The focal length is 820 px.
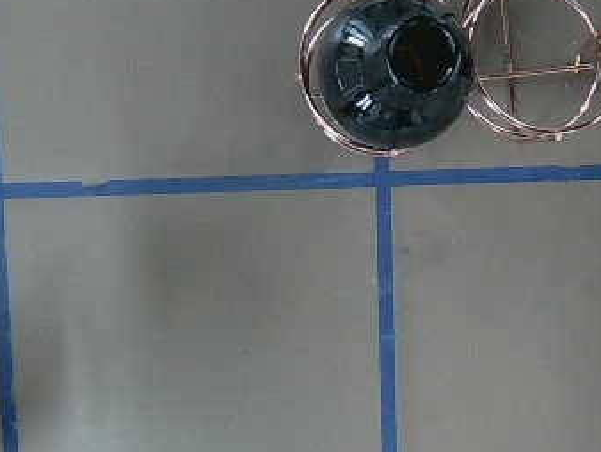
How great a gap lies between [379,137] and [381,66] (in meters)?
0.090

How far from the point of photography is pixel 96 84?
53.4 cm

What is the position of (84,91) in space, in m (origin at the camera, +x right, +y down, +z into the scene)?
(-0.133, -0.083, 0.534)

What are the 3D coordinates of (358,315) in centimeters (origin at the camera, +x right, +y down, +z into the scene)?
(3.8, 5.8, 53.3)

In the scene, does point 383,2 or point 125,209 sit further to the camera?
point 125,209

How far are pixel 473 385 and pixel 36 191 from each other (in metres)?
0.305

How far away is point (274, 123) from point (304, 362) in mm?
155

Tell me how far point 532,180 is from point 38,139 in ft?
1.027

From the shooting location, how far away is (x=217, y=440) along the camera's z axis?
0.543 m

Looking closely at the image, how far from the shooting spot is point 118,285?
0.541m

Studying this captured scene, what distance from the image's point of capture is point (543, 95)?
518mm

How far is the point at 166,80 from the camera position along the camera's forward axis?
531 mm

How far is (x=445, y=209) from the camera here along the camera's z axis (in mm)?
526

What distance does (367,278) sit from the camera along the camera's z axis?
531 millimetres

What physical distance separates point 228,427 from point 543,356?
212 mm

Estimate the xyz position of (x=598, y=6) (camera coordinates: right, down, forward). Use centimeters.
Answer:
(19.0, -14.1, 51.1)

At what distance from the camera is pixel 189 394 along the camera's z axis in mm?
542

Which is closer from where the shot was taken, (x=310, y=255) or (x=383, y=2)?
(x=383, y=2)

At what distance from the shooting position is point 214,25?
1.730ft

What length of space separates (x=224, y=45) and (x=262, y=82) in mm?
32
